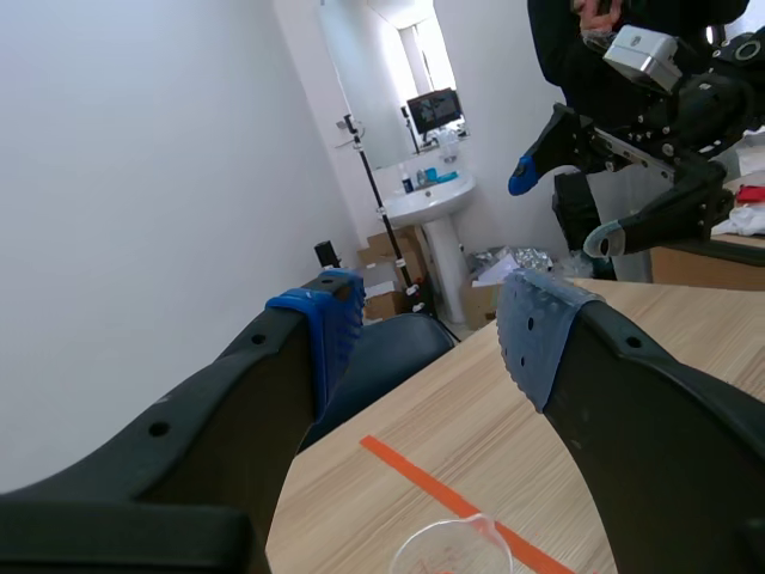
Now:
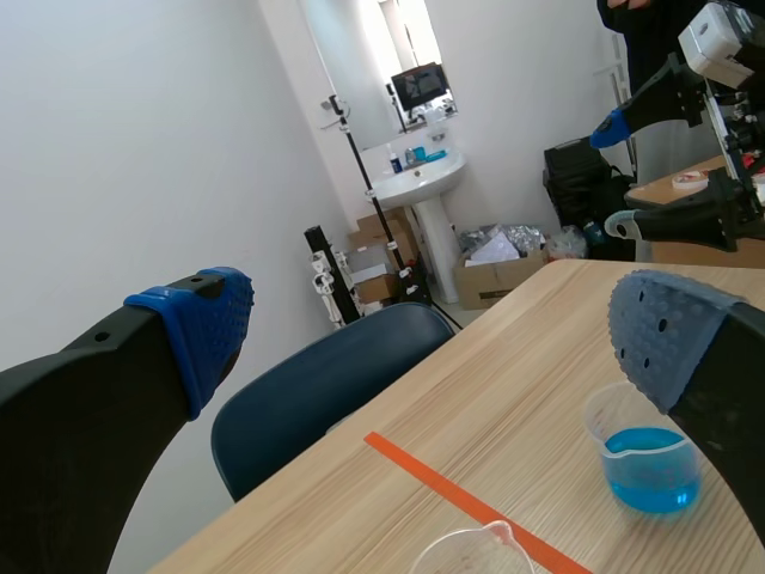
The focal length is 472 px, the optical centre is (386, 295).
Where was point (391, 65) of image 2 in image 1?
[407, 88]
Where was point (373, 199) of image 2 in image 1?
[383, 216]
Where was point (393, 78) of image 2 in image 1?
[409, 101]
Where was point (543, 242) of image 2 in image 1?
[550, 265]
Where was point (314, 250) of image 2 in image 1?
[324, 264]
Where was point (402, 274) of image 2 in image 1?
[409, 291]
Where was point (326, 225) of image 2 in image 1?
[336, 240]
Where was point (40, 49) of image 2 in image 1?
[73, 62]
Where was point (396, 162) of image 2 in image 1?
[407, 182]
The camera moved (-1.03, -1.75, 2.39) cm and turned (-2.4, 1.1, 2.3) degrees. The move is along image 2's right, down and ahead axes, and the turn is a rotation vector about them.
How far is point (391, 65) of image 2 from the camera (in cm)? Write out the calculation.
Same point in image 1: (407, 88)
Lens distortion: small
With the camera's turn undone = (407, 88) rotated by (2.4, -1.1, -2.3) degrees = (389, 64)
Parallax in x = 389 - 391 = -2 px, too small to triangulate
Depth: about 346.2 cm
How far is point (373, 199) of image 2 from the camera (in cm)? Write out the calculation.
Same point in image 1: (383, 216)
Lens distortion: small
With the camera's turn undone = (383, 216) rotated by (2.4, -1.1, -2.3) degrees = (370, 196)
Parallax in x = 370 - 373 = -3 px, too small to triangulate
Depth: about 205.9 cm
